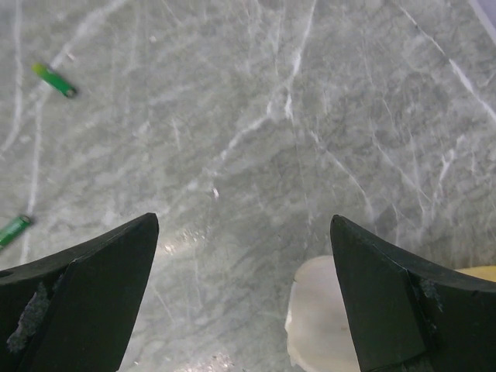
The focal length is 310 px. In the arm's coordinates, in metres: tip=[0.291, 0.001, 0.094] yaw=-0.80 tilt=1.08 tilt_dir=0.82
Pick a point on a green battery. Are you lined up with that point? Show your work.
Green battery: pixel (45, 73)
Spot straight below the gripper: (258, 231)
Gap right in the picture ≈ -0.186 m
Gap up in the picture ≈ 0.137 m
Picture right, in the arm's axes = (cos(yaw), sin(yaw)) = (cos(-0.80), sin(-0.80)) = (0.697, -0.717)
Picture up, in the arm's axes = (-sin(yaw), cos(yaw)) = (0.717, 0.697)
Move = gap right * picture right + gap up * picture up = -0.186 * (0.697, -0.717) + 0.137 * (0.717, 0.697) = (-0.031, 0.229) m
Target = tip + move = (0.291, 0.001) + (-0.031, 0.229) = (0.260, 0.230) m
Distance to move = sqrt((-0.031)^2 + 0.229^2) = 0.231 m
Lined up (within 0.02 m)? 0.231 >= 0.02, so no
